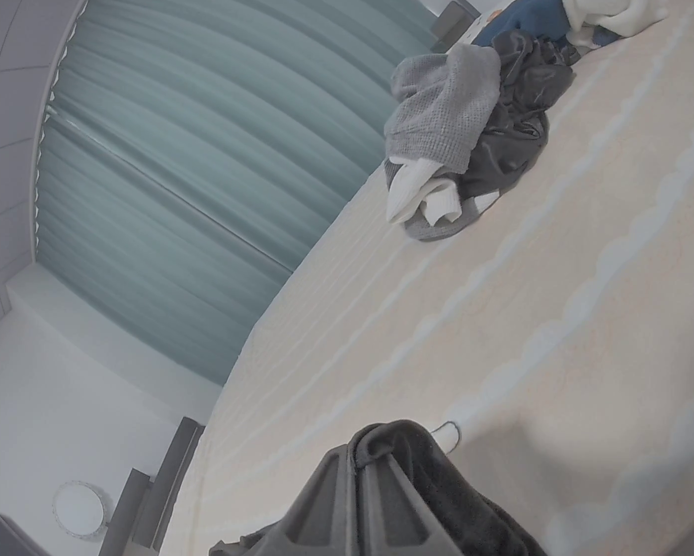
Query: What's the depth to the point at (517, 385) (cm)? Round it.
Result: Roughly 10 cm.
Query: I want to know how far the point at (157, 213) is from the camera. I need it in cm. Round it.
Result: Roughly 153 cm from the viewpoint.
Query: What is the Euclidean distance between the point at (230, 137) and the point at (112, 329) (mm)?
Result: Straight line: 2185 mm.
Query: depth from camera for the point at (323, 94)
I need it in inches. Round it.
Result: I'd estimate 48 in.
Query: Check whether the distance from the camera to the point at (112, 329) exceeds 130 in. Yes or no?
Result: no
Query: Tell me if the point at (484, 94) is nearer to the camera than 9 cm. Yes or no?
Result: no
